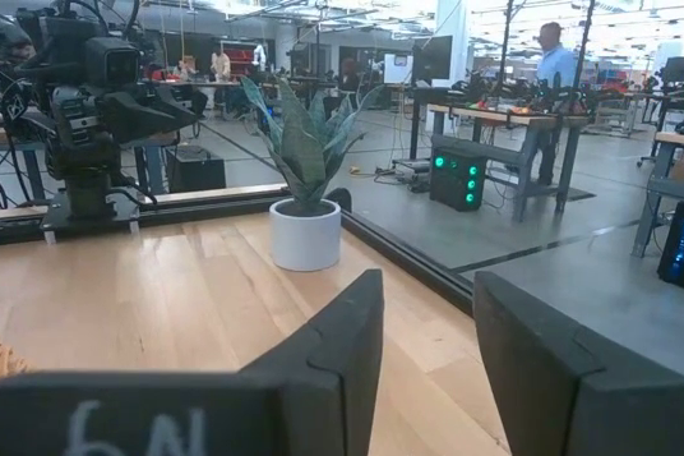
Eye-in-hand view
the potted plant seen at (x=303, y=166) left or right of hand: Left.
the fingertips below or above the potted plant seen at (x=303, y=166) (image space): Below.
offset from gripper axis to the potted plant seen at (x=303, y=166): 5 inches left, then 2 inches down.
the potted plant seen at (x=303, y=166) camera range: 20 inches.
